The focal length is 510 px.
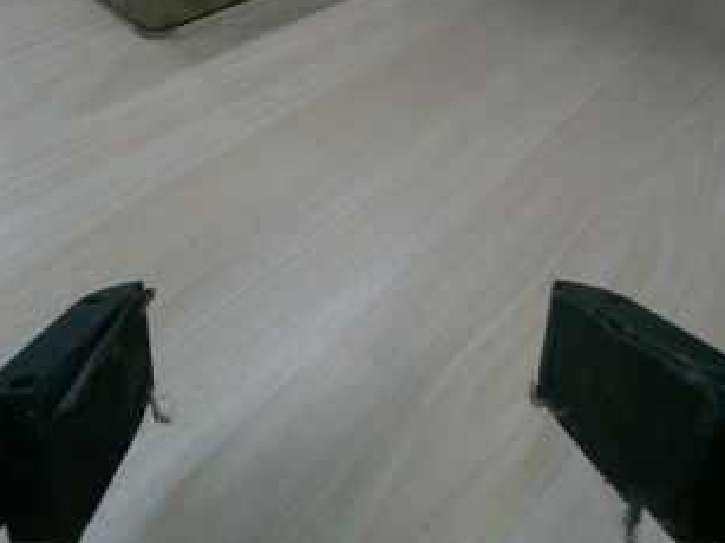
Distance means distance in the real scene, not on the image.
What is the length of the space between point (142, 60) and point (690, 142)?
24.6cm

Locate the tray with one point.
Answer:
(161, 1)

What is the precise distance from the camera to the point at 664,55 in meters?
0.294

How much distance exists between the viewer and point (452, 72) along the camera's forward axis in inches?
9.72

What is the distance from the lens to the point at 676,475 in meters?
0.071

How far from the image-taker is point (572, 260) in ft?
0.621

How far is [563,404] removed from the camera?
9.4cm

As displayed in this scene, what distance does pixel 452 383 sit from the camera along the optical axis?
151mm

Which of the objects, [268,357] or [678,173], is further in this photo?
[678,173]

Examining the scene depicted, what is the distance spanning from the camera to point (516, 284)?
178 millimetres

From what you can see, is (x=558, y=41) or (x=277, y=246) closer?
(x=277, y=246)

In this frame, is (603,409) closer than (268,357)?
Yes

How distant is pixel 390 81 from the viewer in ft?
0.766

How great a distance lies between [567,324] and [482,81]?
185mm

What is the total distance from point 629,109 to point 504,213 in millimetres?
109

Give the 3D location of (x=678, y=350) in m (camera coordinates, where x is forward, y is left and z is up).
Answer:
(0.074, -0.042, -0.011)

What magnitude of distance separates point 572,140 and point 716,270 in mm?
75

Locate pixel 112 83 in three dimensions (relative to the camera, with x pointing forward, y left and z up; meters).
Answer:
(0.197, 0.101, 0.076)
